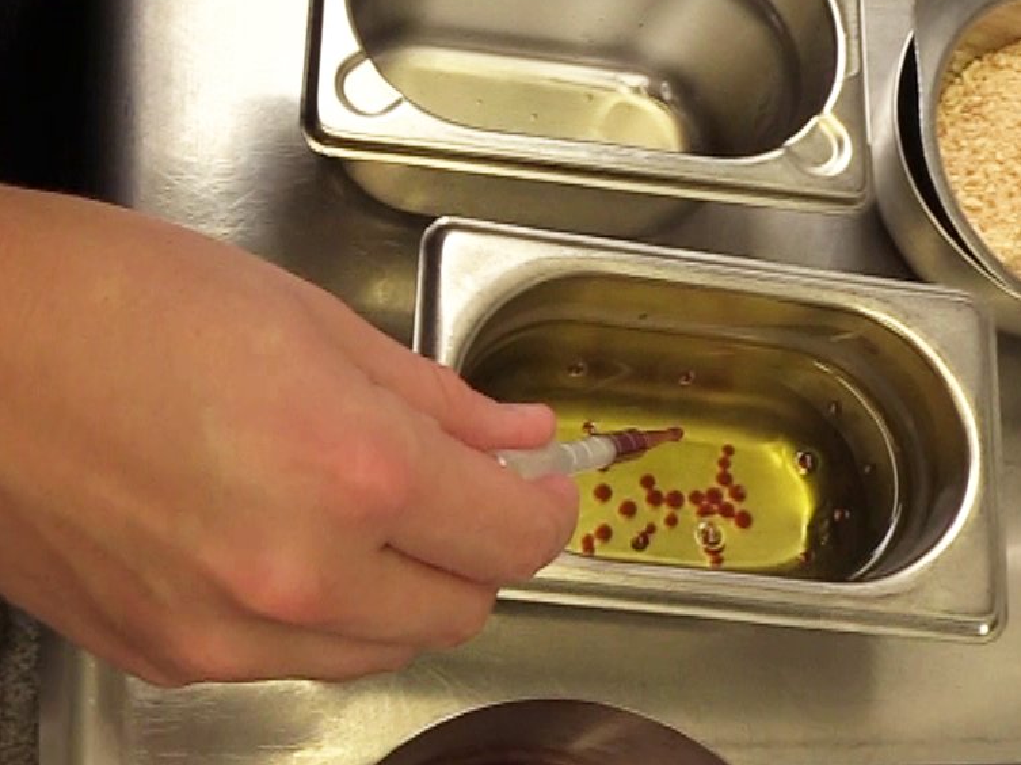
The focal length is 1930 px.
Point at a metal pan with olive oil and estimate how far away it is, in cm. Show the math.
Location: (759, 418)
Edges: (422, 278), (1004, 559)
Span in the image = √((1004 - 422)² + (559 - 278)²) = 646 px
True span ≈ 18.6 cm
Depth = focal length · true span / span in the image = 1930 · 18.6 / 646 = 55.6 cm
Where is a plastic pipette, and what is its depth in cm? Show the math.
Location: (586, 452)
Edges: (496, 463), (681, 434)
Span in the image = √((681 - 496)² + (463 - 434)²) = 187 px
True span ≈ 5.1 cm
Depth = focal length · true span / span in the image = 1930 · 5.1 / 187 = 52.6 cm
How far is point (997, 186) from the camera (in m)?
0.592
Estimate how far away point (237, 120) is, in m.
0.567
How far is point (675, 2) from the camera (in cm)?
60.9
